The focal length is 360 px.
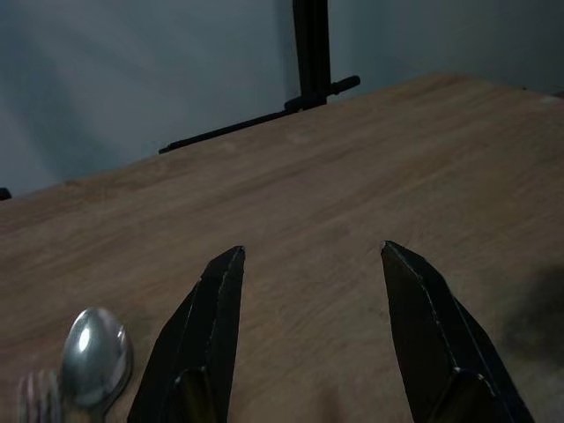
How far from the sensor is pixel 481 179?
1.203 feet

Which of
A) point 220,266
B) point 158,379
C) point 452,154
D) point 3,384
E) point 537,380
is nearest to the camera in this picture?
point 158,379

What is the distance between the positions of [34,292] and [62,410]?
12.5cm

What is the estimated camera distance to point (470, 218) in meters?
0.320

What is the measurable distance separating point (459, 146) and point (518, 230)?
0.511ft

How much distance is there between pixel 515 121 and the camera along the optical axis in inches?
18.19

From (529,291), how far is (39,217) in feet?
1.508

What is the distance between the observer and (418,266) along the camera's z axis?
88mm

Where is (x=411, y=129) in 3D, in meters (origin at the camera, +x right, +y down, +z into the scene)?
(0.170, -0.109, 0.475)

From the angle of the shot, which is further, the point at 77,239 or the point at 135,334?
the point at 77,239

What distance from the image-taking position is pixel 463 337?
0.069m

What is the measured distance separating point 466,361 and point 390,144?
408mm

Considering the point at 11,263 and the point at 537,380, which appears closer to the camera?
the point at 537,380

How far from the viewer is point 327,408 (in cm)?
20.2

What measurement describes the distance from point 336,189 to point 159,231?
0.185 m

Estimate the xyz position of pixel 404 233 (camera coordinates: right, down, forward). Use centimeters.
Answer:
(10.6, 2.0, 31.2)

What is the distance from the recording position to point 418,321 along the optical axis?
81 millimetres

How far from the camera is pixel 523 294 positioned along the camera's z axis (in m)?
0.249

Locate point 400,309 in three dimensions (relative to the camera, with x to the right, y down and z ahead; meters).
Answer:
(0.030, 0.026, 0.092)

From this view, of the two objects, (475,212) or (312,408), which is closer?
(312,408)

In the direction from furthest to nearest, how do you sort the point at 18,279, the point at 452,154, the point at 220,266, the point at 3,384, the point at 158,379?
the point at 452,154 > the point at 18,279 > the point at 3,384 > the point at 220,266 > the point at 158,379

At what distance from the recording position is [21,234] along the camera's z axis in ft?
1.172

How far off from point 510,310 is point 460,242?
0.071m
